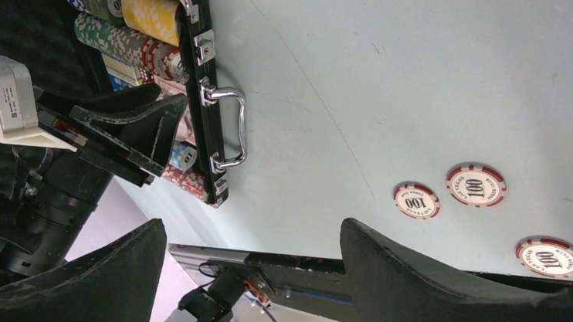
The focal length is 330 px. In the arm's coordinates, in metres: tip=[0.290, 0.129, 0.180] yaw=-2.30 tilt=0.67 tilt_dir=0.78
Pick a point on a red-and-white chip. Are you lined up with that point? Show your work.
Red-and-white chip: at (547, 255)
Going straight down, the gripper lands at: (400, 66)
Offset right in the image ~ 0.152 m
Offset up in the image ~ -0.110 m
Image right, in the arm's axes = (cos(yaw), sin(yaw)) = (cos(-2.30), sin(-2.30)) = (-0.666, -0.746)
Image up, in the arm's axes = (-sin(yaw), cos(yaw)) = (0.746, -0.666)
Move = offset right * image right + offset up * image up = 0.152 * (-0.666, -0.746) + (-0.110) * (0.746, -0.666) = (-0.183, -0.040) m
Target = tip + move = (0.290, 0.129) + (-0.183, -0.040) = (0.107, 0.089) m
Length of the move = sqrt((-0.183)**2 + (-0.040)**2) = 0.187 m
Lined up (within 0.02 m)? 0.187 >= 0.02, so no
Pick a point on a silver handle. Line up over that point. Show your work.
Silver handle: at (212, 93)
Going straight down, the gripper lands at: (400, 66)
Offset right in the image ~ -0.162 m
Offset up in the image ~ -0.070 m
Image right, in the arm's axes = (cos(yaw), sin(yaw)) = (cos(-2.30), sin(-2.30)) = (-0.666, -0.746)
Image up, in the arm's axes = (-sin(yaw), cos(yaw)) = (0.746, -0.666)
Move = offset right * image right + offset up * image up = -0.162 * (-0.666, -0.746) + (-0.070) * (0.746, -0.666) = (0.056, 0.167) m
Target = tip + move = (0.290, 0.129) + (0.056, 0.167) = (0.346, 0.296) m
Length of the move = sqrt(0.056**2 + 0.167**2) = 0.176 m
Lined up to begin with (within 0.02 m)? 0.176 >= 0.02, so no
